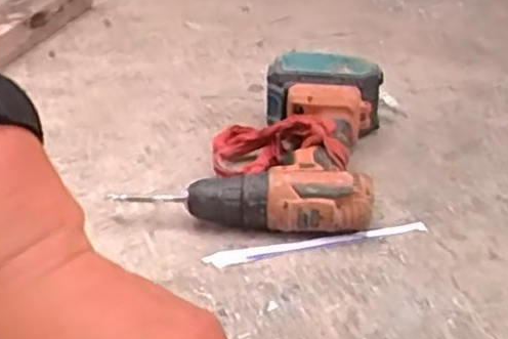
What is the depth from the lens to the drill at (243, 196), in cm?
71.9
